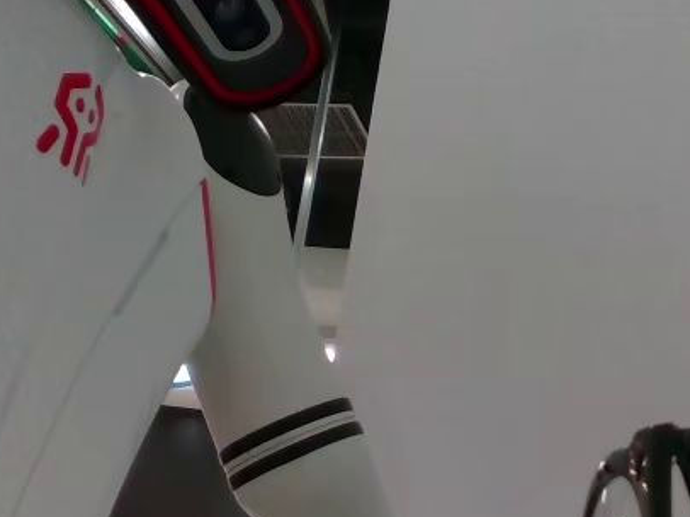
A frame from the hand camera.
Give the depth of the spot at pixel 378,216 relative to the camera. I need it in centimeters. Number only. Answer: 80.0
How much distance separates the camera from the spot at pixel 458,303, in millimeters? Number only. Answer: 759
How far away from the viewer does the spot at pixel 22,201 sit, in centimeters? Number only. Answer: 27.2
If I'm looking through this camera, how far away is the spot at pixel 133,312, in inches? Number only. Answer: 13.9
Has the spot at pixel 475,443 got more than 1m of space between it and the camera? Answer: No.
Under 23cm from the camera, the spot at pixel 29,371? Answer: No.
